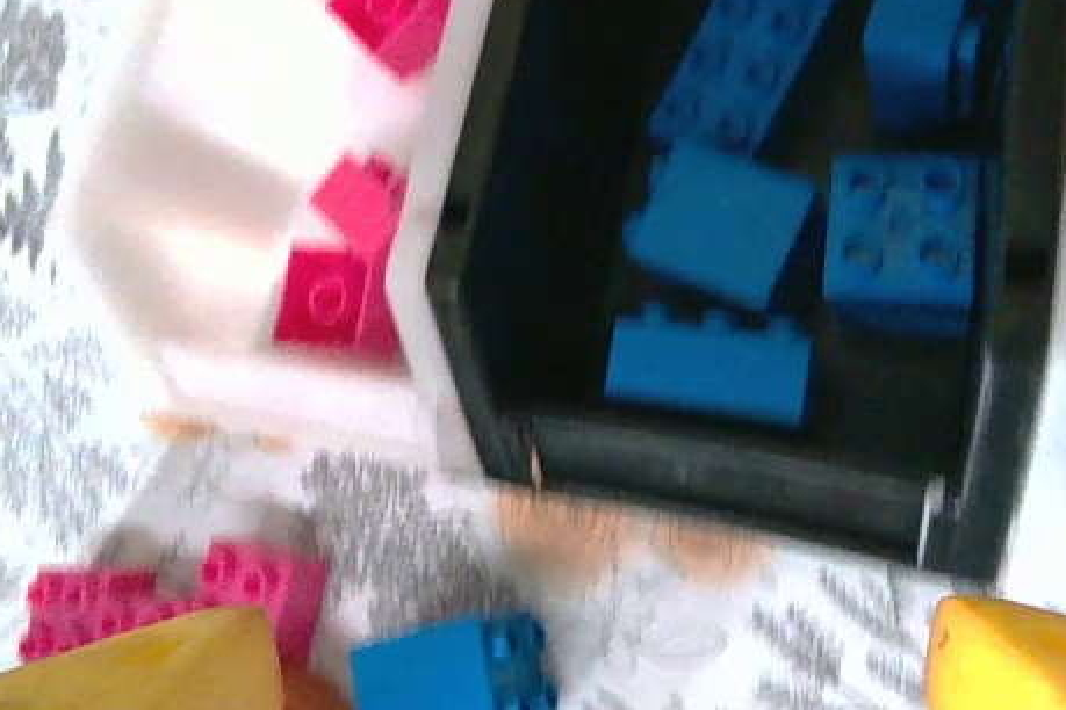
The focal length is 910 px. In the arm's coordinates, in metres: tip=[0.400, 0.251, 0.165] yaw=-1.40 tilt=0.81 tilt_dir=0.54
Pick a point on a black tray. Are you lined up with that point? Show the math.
Black tray: at (725, 455)
Going straight down, the gripper lands at: (812, 611)
Gap right in the picture ≈ -0.009 m
Gap up in the picture ≈ 0.033 m
Picture right, in the arm's axes = (cos(yaw), sin(yaw)) = (cos(-1.40), sin(-1.40)) = (0.170, -0.985)
Picture up, in the arm's axes = (-sin(yaw), cos(yaw)) = (0.985, 0.170)
Move = gap right · picture right + gap up · picture up = -0.009 · (0.170, -0.985) + 0.033 · (0.985, 0.170) = (0.031, 0.014) m
New position = tip + move = (0.400, 0.251) + (0.031, 0.014) = (0.431, 0.265) m
Length of the move = √(0.031² + 0.014²) = 0.034 m
Lined up (within 0.02 m)? 0.034 ≥ 0.02, so no
